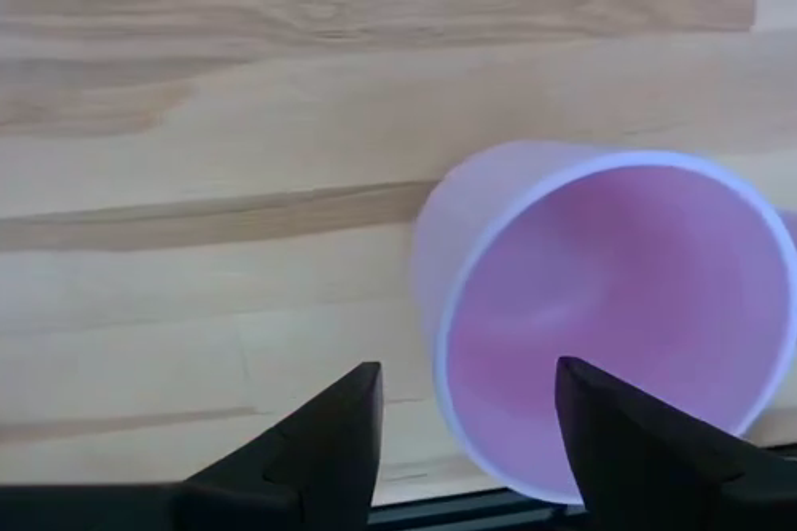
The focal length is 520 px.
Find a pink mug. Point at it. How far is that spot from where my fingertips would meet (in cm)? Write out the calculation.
Where the fingertips would meet: pixel (467, 382), depth: about 11.0 cm
Pink mug: pixel (624, 326), depth: about 18.6 cm
Forward = object depth - fingertip depth = 18.6 - 11.0 = 7.6 cm
Right of the fingertips: about 6.4 cm
Down from the fingertips: about -0.7 cm
Total distance = sqrt(forward^2 + right^2 + down^2) = sqrt(7.6^2 + 6.4^2 + (-0.7)^2) = 10.0 cm
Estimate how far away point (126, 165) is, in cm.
17.8
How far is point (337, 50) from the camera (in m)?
0.176
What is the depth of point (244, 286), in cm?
19.8
